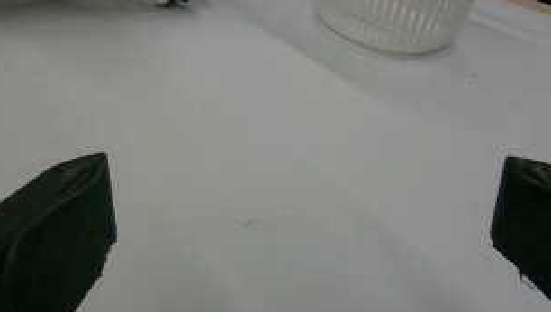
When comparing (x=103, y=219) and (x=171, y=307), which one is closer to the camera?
(x=103, y=219)

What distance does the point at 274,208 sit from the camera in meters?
0.195

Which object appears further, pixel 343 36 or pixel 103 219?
pixel 343 36

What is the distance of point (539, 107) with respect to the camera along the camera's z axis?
0.888 feet

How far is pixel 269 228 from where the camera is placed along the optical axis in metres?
0.186

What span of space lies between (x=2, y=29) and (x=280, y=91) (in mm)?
236

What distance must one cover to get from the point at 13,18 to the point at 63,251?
344 millimetres

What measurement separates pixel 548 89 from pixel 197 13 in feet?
0.955

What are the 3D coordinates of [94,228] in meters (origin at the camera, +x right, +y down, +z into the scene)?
(-0.036, 0.014, 0.077)

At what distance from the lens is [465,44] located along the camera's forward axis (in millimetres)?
334

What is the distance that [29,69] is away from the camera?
27.1 cm

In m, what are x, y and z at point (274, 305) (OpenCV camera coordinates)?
(0.000, 0.060, 0.159)

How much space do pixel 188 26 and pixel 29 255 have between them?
302 millimetres

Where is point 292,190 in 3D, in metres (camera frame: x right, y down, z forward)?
(0.009, 0.018, 0.204)

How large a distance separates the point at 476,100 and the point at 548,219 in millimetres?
224

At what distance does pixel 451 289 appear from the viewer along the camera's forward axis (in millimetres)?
169

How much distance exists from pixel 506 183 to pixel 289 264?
108 millimetres

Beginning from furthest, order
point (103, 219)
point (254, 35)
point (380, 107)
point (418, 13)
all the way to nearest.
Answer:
point (254, 35)
point (418, 13)
point (380, 107)
point (103, 219)

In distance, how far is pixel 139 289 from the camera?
0.526ft

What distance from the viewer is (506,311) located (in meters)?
0.164

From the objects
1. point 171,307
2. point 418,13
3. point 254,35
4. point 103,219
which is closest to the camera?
point 103,219

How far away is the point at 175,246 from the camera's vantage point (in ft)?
0.578

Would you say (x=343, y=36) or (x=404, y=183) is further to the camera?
(x=343, y=36)
